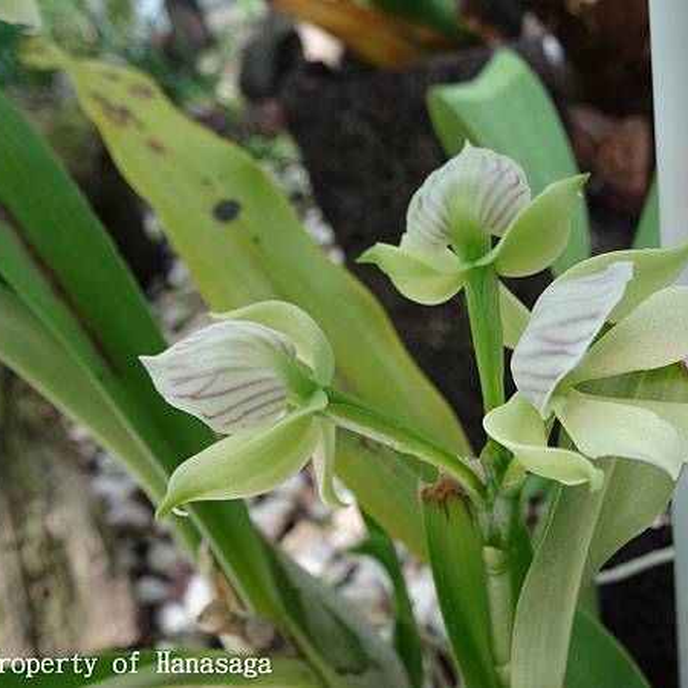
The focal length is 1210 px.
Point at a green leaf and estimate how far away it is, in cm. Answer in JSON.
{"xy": [263, 263], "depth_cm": 35.3}
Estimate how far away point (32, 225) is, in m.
0.321
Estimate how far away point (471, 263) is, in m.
0.257
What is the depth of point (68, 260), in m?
0.321
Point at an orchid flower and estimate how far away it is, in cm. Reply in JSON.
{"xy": [615, 352], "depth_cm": 25.3}
